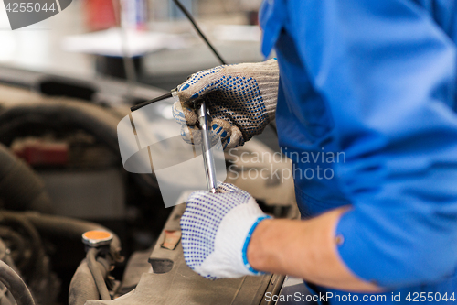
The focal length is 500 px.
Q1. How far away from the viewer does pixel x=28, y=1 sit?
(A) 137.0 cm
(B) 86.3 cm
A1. B

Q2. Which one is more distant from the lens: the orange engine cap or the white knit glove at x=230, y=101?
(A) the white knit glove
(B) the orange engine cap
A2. B

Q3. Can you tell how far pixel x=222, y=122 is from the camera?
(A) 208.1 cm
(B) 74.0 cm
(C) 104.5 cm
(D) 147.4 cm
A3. B

